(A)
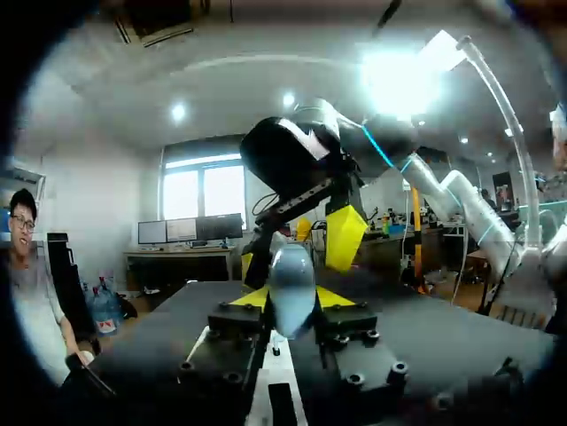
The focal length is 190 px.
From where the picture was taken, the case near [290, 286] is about 0.09 m away.
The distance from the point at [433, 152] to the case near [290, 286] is 4.82 m.
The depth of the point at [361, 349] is 0.06 m.
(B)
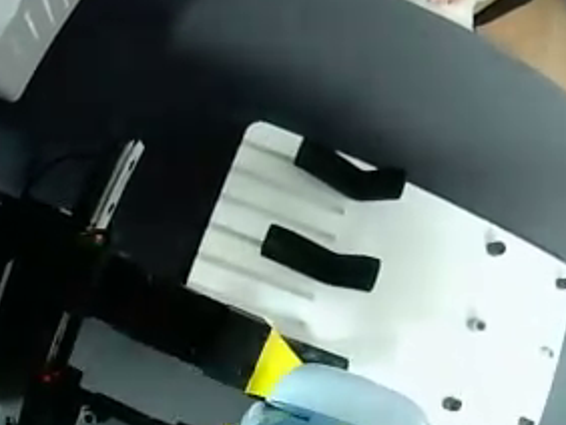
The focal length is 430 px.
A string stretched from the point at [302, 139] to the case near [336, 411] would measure 0.19 m.
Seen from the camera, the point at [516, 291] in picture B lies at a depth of 0.29 m.
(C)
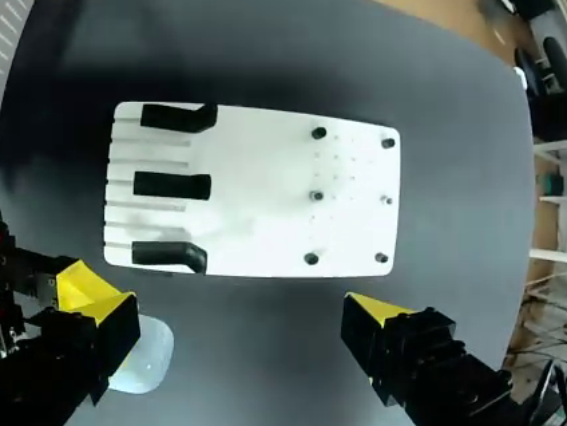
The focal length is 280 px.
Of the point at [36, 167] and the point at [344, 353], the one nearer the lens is the point at [36, 167].
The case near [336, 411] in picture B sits 0.10 m from the camera.
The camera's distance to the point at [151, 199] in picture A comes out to 2.49 m.
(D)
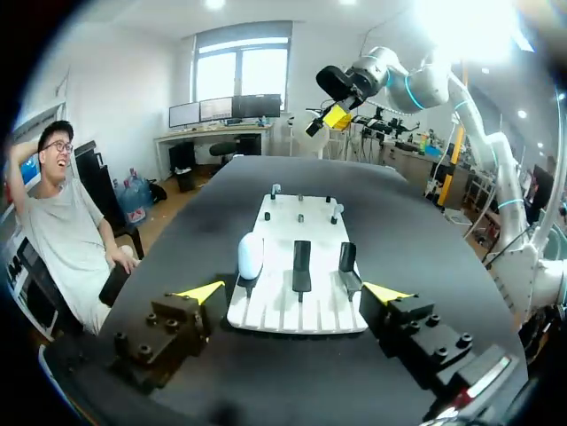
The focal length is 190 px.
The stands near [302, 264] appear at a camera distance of 0.22 m.
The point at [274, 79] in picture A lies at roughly 1.68 m from the camera.
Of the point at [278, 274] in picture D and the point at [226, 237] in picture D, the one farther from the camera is the point at [226, 237] in picture D.
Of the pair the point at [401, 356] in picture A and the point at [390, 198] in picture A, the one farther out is the point at [390, 198] in picture A.
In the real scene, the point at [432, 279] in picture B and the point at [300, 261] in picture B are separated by 0.10 m, point to point.
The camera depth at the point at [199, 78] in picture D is 2.13 m.
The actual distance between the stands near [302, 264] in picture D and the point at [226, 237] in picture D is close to 0.15 m.
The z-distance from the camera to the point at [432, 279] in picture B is 0.28 m.
